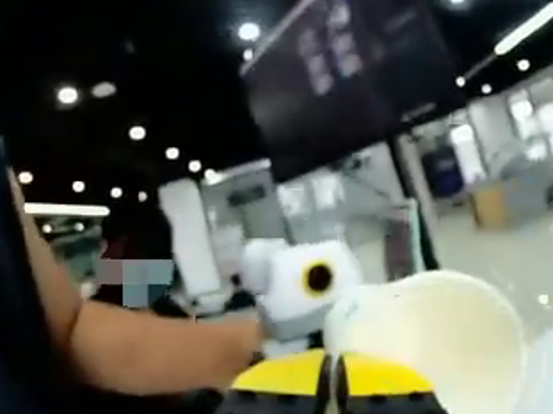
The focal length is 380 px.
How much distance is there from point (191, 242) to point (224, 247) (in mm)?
631

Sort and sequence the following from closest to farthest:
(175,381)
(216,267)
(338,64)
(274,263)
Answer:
(274,263) < (175,381) < (338,64) < (216,267)

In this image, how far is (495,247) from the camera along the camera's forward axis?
14.070 feet

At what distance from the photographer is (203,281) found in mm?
6522

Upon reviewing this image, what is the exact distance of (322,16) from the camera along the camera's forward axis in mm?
665

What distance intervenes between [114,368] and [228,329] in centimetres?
14.4

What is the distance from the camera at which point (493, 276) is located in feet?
11.24

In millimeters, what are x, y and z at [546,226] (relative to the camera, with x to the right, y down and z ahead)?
(3599, 315, 4122)

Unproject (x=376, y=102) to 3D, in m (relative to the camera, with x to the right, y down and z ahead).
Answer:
(0.175, -0.187, 0.637)

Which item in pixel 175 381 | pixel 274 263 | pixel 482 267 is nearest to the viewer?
pixel 274 263

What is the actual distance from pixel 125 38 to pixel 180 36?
1.478ft

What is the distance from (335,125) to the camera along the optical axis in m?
0.75

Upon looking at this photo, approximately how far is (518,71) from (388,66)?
5599 millimetres

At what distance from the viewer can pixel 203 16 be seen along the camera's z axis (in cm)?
253.4

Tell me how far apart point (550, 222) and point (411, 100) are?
5094mm

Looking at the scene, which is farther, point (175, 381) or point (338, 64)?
point (338, 64)

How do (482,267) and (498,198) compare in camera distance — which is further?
(498,198)

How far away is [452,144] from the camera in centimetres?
546.5

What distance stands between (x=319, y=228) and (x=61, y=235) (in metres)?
4.38

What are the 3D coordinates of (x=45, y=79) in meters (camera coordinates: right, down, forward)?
(-2.002, -1.029, 2.631)

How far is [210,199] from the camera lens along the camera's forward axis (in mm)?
7100

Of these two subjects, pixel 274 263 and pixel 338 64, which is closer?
pixel 274 263

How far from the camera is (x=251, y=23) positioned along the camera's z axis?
277.5cm
